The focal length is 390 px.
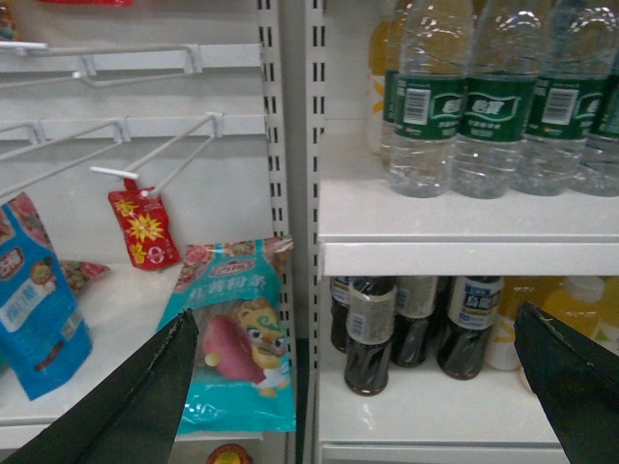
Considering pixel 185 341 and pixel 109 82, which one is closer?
pixel 185 341

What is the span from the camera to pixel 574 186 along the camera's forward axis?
1.361 ft

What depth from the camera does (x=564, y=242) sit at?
33.5 cm

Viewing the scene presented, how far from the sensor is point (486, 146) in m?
0.37

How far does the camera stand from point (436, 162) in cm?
38.6

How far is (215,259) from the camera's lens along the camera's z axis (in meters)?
0.70

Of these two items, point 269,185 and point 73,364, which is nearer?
point 73,364

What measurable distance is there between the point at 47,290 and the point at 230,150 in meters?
0.33

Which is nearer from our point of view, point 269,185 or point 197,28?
point 197,28

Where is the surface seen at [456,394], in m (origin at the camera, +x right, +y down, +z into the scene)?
(0.195, 0.215, 0.543)

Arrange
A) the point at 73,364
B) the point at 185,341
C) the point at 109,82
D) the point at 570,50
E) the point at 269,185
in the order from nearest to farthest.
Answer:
the point at 185,341 < the point at 570,50 < the point at 73,364 < the point at 109,82 < the point at 269,185

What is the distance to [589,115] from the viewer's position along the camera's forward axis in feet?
1.19

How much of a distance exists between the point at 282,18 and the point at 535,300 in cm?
53.4

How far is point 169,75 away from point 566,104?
0.52 metres

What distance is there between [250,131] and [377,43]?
23.3cm

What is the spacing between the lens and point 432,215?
37.1 cm

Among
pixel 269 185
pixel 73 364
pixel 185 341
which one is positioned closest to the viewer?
pixel 185 341

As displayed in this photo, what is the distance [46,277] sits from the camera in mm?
489

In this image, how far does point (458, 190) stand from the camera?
1.349ft

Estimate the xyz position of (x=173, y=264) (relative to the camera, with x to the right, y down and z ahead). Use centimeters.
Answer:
(-27.1, 4.2, 73.0)

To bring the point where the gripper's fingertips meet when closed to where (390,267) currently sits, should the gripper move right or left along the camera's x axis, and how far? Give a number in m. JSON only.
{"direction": "right", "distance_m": 0.054}

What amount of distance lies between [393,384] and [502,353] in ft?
0.54

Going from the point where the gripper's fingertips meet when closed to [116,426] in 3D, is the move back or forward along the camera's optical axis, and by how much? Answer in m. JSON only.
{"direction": "back", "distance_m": 0.035}

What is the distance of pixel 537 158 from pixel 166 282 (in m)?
0.60

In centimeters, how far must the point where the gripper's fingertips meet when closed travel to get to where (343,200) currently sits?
30.8

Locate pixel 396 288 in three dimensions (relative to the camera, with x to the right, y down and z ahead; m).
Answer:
(0.097, 0.057, 0.481)

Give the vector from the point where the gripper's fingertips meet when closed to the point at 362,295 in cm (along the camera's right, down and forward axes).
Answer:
(4.5, 4.1, 36.6)
